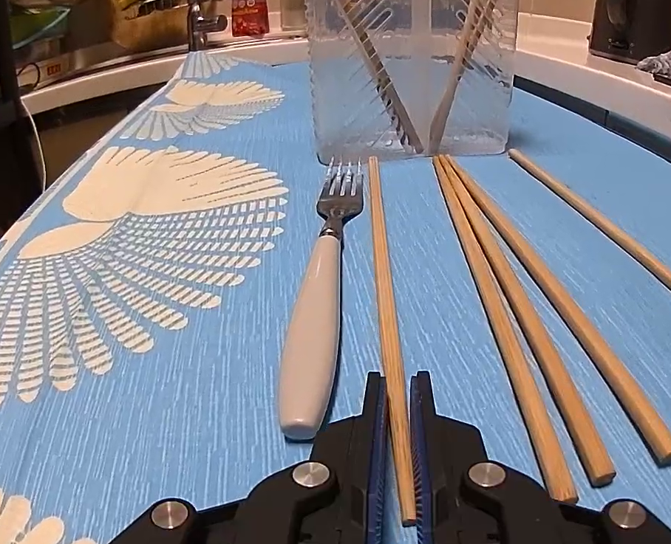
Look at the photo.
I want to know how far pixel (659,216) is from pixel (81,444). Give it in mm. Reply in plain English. They're about 305mm apart.
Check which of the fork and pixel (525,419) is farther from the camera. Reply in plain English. The fork is further.
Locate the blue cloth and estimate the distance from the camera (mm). (176,397), 137mm
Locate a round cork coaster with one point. This image doesn't seem to have a round cork coaster in it.
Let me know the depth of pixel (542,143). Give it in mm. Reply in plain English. 333mm, roughly.
